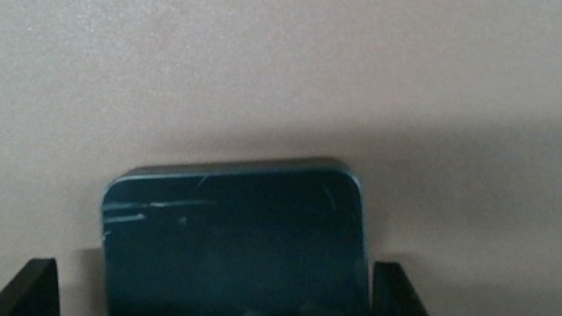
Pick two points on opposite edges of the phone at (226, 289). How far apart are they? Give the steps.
True size: about 7.0 cm
Edge pixels: (107, 295), (366, 282)
Size in pixels = sqrt((366 - 107)^2 + (295 - 282)^2) = 259 px
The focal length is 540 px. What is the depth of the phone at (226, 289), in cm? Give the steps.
Distance = focal length * true size / size in pixels = 540 * 7.0 / 259 = 14.6 cm
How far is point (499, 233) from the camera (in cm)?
15.6
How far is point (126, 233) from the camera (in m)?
0.146
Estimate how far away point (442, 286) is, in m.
0.156
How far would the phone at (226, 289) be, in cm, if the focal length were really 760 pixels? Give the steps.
Distance = focal length * true size / size in pixels = 760 * 7.0 / 259 = 20.5 cm
